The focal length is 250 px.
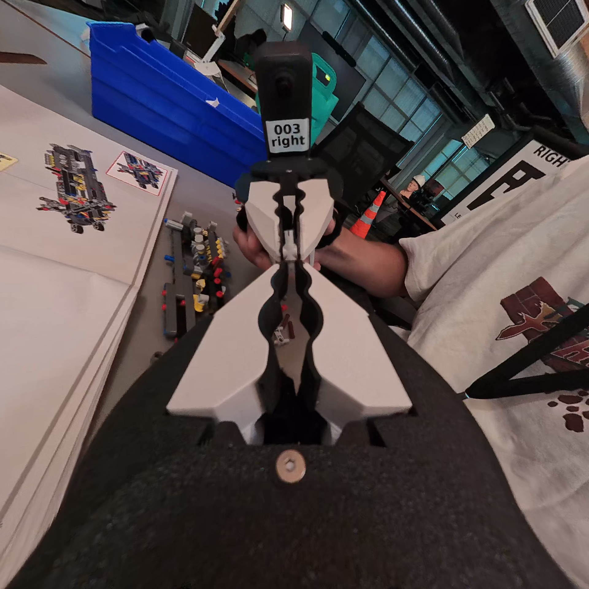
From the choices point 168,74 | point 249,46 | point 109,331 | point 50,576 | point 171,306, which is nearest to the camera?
point 50,576

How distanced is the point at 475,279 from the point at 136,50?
68.7cm

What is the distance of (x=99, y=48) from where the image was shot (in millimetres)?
304

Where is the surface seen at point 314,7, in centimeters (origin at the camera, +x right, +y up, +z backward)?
(40.3, 575.1, -495.8)

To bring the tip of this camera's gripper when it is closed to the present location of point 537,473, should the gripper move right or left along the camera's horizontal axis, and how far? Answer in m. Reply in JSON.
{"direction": "right", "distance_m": 0.231}

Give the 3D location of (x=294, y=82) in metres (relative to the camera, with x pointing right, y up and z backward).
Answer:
(0.000, 0.169, -0.197)

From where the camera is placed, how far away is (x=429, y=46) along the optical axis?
4.32 metres

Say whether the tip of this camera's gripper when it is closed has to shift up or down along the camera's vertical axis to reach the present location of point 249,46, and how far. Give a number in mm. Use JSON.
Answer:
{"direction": "up", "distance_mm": 3484}

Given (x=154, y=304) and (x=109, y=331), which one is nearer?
(x=109, y=331)

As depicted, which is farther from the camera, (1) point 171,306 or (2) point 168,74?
(2) point 168,74

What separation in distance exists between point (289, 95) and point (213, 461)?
251 mm

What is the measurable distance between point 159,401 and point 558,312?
1.232 feet

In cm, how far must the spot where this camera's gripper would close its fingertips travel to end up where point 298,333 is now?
15.7

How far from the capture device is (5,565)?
0.10m

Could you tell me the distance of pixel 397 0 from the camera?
3963mm

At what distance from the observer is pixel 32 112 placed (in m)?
0.29

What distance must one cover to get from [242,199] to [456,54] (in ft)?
20.42

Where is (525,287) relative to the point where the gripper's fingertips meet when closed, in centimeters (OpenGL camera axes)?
(27.8, -0.6, -14.5)

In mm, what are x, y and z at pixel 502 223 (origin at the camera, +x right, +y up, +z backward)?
(298, 102, -355)

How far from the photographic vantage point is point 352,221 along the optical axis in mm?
3857

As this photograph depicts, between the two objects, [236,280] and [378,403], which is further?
[236,280]

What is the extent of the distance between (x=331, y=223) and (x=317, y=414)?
166 mm

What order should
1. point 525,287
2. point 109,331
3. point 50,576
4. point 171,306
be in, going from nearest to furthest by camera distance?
1. point 50,576
2. point 109,331
3. point 171,306
4. point 525,287

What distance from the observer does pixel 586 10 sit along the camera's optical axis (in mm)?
2402

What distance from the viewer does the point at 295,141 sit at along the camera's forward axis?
0.780 feet

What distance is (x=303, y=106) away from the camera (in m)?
0.21

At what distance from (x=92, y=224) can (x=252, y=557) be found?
0.28 m
